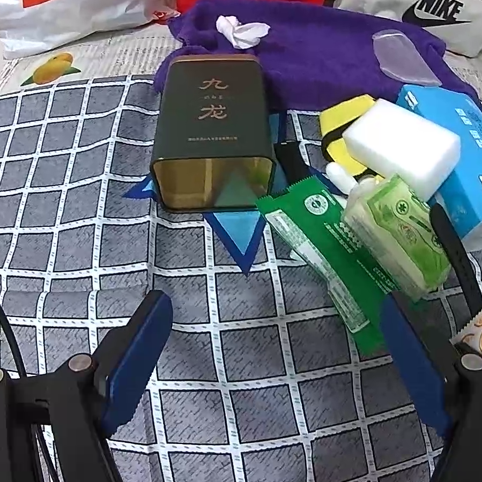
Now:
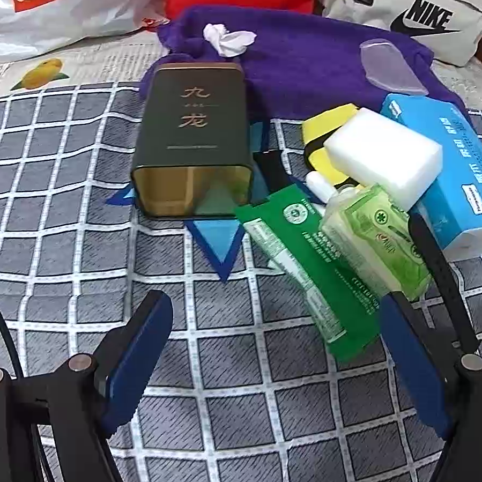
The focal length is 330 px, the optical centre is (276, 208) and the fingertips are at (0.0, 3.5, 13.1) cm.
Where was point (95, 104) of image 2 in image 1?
[108, 98]
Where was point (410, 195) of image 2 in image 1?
[429, 186]
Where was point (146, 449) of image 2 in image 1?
[170, 443]
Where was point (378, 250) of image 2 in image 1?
[400, 240]
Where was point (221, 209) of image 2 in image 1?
[241, 201]
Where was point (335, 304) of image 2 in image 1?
[358, 294]
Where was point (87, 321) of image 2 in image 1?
[108, 316]
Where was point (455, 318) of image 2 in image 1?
[473, 308]
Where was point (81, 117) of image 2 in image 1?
[95, 110]
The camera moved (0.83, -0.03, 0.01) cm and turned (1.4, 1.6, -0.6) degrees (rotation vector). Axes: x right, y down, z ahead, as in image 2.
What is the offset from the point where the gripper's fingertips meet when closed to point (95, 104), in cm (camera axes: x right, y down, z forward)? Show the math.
Same point in image 1: (108, 98)
Lens distortion: too large to triangulate
Depth by eye ≈ 27.8 cm
Right of the camera ≈ -17.8 cm
Down from the camera ≈ -10.3 cm
From the fingertips = (right, down, depth) - fingertips = (-17.8, -10.3, 27.8) - (0.0, 3.5, 13.1) = (-17.8, -13.8, 14.7) cm
Is that point where the fingertips would close? no
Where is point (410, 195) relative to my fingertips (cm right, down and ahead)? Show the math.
Same point in image 1: (429, 186)
Lens distortion: too large to triangulate
Depth by eye ≈ 21.8 cm
Right of the camera ≈ 9.4 cm
Down from the camera ≈ -0.9 cm
From the fingertips = (right, down, depth) - fingertips = (9.4, -0.9, 21.8) - (0.0, 3.5, 13.1) = (9.4, -4.4, 8.7) cm
Is that point where the fingertips would close? no
